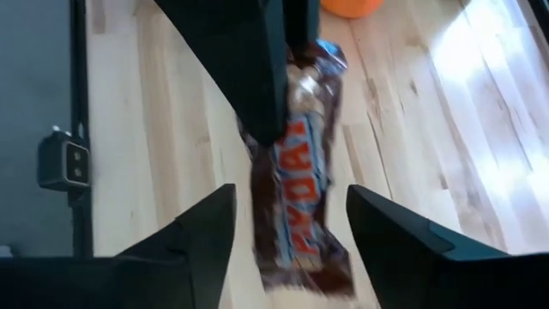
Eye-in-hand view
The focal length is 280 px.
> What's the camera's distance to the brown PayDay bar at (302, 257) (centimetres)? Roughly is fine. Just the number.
9
